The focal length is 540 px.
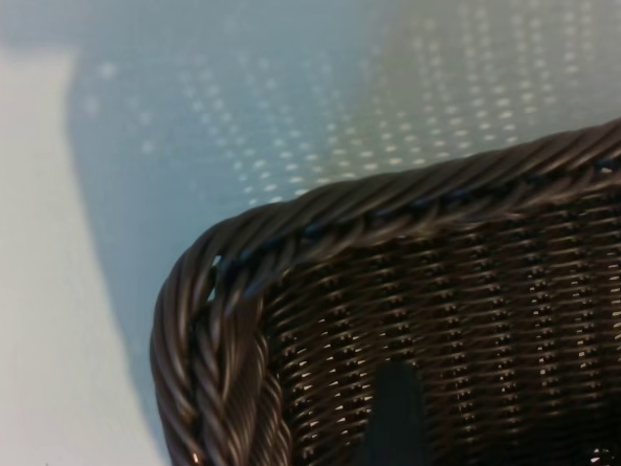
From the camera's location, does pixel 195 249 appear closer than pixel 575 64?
Yes

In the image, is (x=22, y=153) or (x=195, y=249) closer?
(x=195, y=249)

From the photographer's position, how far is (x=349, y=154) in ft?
0.81

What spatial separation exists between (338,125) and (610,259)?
0.16 metres

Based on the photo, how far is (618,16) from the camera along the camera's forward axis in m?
0.27

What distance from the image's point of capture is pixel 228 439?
0.15m

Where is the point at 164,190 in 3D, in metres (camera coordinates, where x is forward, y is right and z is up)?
(0.230, -0.061, 0.018)

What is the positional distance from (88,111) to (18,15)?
4.1 centimetres

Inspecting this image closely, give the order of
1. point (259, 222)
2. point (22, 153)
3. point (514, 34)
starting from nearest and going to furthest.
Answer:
point (259, 222)
point (22, 153)
point (514, 34)

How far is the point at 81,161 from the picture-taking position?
0.22 m

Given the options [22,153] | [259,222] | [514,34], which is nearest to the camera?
[259,222]

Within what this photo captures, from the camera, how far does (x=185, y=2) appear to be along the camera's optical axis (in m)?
0.22

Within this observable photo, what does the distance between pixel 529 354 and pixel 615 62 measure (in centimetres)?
15.4

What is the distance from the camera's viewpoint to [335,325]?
0.25 metres

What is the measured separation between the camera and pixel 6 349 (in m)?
0.23

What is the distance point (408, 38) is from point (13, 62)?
16.2cm

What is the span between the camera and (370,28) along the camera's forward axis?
237 millimetres

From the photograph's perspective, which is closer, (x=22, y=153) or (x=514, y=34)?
(x=22, y=153)

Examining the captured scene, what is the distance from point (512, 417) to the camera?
278 mm

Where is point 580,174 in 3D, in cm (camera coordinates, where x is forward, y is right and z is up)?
(15.9, 8.0, 1.7)

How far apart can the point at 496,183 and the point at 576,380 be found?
7.17 inches

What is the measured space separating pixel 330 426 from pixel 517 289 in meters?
0.11

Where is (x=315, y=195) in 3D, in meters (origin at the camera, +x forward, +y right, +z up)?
(0.144, 0.001, 0.010)
